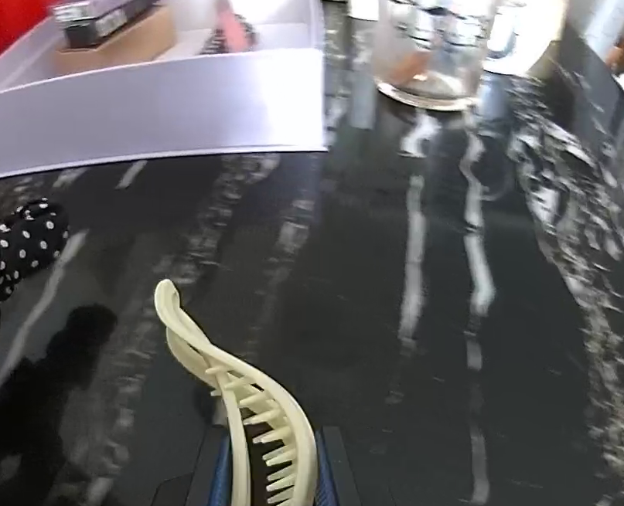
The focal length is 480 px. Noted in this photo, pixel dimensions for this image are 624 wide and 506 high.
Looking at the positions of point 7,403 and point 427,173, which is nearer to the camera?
point 7,403

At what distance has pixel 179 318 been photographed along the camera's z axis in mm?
132

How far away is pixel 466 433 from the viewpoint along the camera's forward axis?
0.471 ft

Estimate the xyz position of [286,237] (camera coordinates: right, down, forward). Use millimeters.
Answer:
(-11, -7, 208)

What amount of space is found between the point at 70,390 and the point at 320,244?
0.118 metres

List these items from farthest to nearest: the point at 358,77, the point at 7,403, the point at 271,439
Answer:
the point at 358,77 → the point at 7,403 → the point at 271,439

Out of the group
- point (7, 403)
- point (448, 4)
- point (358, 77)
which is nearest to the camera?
point (7, 403)

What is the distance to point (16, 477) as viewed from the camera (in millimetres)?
127

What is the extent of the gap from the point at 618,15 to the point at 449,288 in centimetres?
56.4

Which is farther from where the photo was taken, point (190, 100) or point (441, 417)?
point (190, 100)

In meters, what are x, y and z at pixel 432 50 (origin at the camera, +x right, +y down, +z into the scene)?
(0.072, -0.120, 0.257)

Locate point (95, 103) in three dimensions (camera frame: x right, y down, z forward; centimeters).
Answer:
(-11.4, -8.3, 22.9)

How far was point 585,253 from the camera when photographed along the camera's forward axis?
206 mm

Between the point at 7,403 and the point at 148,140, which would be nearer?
the point at 7,403

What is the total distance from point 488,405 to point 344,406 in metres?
0.051

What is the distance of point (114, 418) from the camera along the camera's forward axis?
146 mm

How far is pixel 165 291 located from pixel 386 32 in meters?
0.217

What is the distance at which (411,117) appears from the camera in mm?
285

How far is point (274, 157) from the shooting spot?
252mm

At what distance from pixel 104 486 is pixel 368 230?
149 millimetres

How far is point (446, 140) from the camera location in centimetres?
26.8

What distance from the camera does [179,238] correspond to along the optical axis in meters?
0.209
